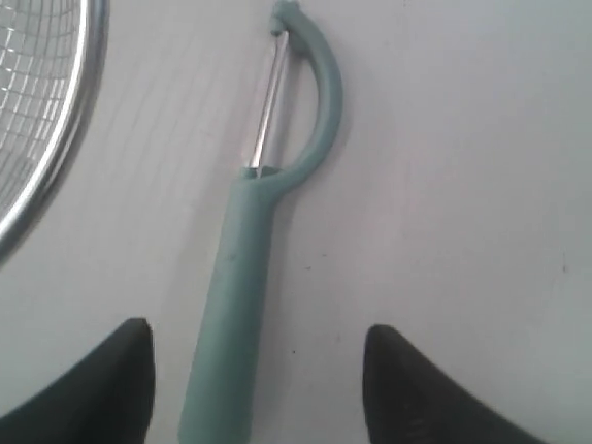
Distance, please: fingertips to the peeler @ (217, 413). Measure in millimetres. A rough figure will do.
Approx. 60 mm
